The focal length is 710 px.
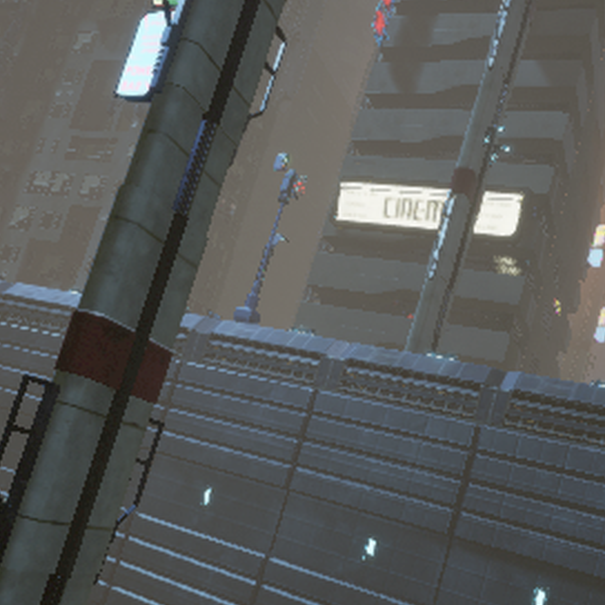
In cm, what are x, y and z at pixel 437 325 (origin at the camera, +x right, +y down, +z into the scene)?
(535, 110, 2788)

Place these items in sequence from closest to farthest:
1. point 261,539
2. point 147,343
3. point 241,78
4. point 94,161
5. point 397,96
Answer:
point 147,343 → point 241,78 → point 261,539 → point 397,96 → point 94,161

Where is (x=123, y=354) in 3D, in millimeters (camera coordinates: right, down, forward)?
(-3211, 1060, 13182)

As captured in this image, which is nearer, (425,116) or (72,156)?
(425,116)

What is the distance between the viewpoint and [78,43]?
61964 millimetres

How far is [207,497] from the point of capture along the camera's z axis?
25.2m

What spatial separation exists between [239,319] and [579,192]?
25.2m

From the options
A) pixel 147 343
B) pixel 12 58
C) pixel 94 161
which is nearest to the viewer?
pixel 147 343

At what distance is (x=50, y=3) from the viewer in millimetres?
63981

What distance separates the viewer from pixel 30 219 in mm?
57357

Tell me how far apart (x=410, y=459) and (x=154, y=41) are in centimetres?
1382

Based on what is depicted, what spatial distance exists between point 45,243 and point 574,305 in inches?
1542

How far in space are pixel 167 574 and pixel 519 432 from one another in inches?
526

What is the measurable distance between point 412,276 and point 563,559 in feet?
68.1

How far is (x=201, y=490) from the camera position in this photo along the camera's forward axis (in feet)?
83.9

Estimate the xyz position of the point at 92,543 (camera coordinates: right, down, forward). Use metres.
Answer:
(-3.89, 4.56, 12.95)

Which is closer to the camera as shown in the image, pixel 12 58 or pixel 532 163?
pixel 532 163

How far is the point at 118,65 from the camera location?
5992cm

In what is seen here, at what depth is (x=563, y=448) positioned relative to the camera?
67.0ft

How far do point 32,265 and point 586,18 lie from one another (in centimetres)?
4124

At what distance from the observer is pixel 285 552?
2323cm

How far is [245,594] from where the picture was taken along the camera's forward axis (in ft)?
75.6

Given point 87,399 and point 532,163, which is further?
point 532,163
